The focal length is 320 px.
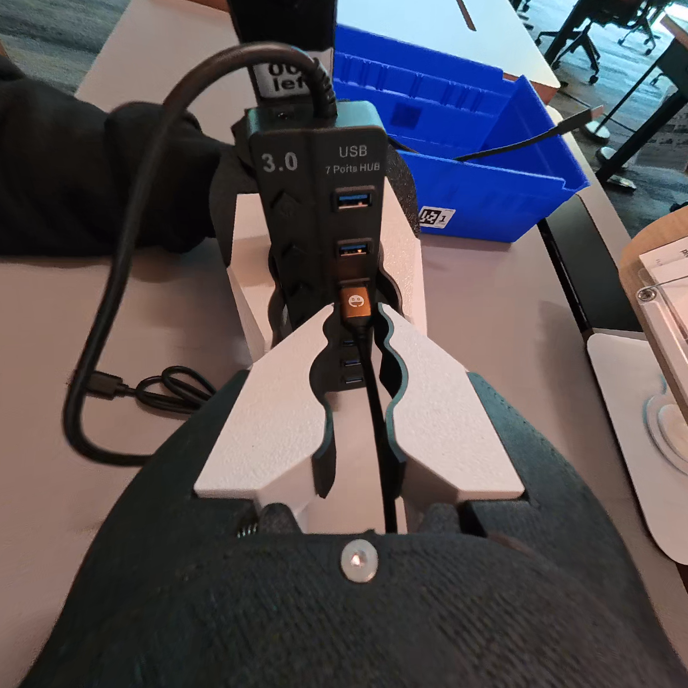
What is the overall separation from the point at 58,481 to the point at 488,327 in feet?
1.24

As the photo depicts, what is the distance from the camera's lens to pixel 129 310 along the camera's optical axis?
272 mm

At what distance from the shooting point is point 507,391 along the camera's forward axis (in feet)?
1.03

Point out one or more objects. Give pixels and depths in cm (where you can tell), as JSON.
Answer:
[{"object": "orange USB plug", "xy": [353, 304], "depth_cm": 14.1}, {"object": "blue bin", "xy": [494, 185], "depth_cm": 31.3}, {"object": "thin coiled cable", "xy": [162, 393]}]

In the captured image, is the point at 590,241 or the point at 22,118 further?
the point at 590,241

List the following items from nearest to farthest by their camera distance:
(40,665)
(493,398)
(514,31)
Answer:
(40,665) < (493,398) < (514,31)

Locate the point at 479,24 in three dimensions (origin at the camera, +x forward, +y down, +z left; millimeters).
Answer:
(673, -693, -297)

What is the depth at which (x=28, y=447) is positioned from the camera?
22.0 cm

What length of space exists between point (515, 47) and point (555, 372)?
29.81 inches

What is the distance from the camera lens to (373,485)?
0.25m

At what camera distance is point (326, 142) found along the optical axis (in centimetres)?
10.2

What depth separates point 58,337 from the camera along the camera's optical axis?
25.2cm

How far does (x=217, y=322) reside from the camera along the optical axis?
0.929 ft

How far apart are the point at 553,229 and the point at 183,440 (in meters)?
0.54

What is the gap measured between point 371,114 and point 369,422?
22.0cm

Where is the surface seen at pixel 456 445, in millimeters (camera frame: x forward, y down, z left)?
(71, 23, -25)

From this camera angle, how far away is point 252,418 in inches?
3.15

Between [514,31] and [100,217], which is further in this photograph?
[514,31]
